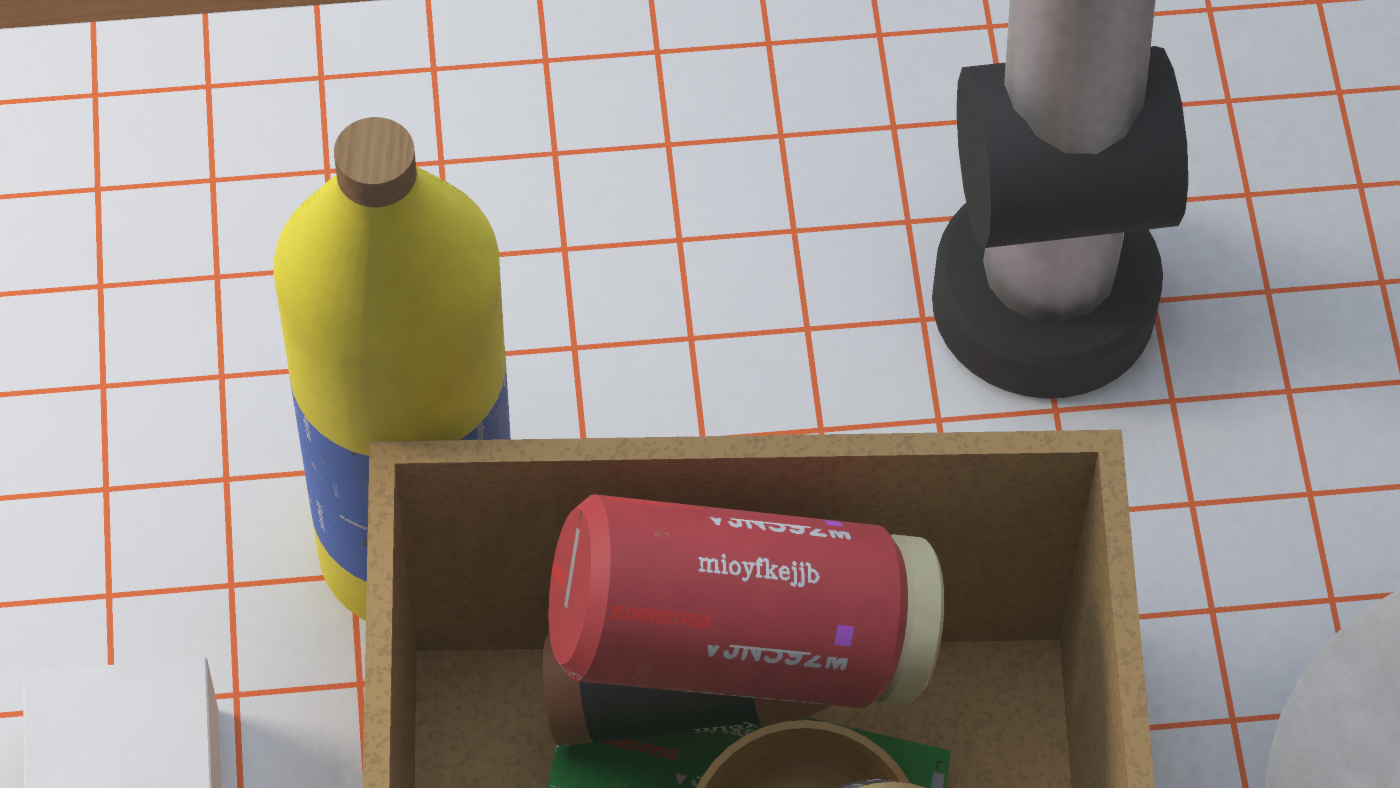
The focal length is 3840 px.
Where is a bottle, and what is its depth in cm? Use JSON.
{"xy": [385, 329], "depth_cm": 146.6}
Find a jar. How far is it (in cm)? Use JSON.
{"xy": [744, 604], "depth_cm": 146.9}
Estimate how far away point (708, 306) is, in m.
1.760
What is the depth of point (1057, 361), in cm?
170.9
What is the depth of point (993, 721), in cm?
165.3
